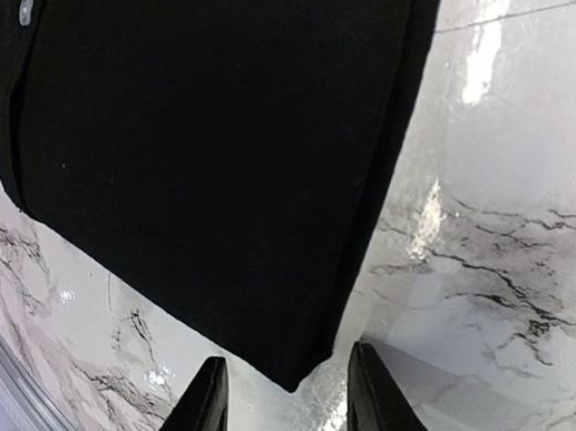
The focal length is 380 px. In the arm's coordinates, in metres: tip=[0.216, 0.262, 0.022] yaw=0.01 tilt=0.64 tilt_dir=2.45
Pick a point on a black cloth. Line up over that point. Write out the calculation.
Black cloth: pixel (195, 111)
Going straight down, the gripper lands at: (296, 356)
Gap right in the image ≈ -0.030 m
Gap up in the image ≈ 0.070 m
Image right, in the arm's axes = (cos(yaw), sin(yaw)) = (cos(0.01), sin(0.01)) = (1.000, 0.010)
Image up, in the arm's axes = (-sin(yaw), cos(yaw)) = (-0.010, 1.000)
Move = gap right * image right + gap up * image up = -0.030 * (1.000, 0.010) + 0.070 * (-0.010, 1.000) = (-0.031, 0.070) m
New position = tip + move = (0.216, 0.262) + (-0.031, 0.070) = (0.185, 0.332) m
Distance to move = sqrt((-0.031)^2 + 0.070^2) = 0.077 m
Lined up to begin with (within 0.02 m)? 0.077 >= 0.02, so no
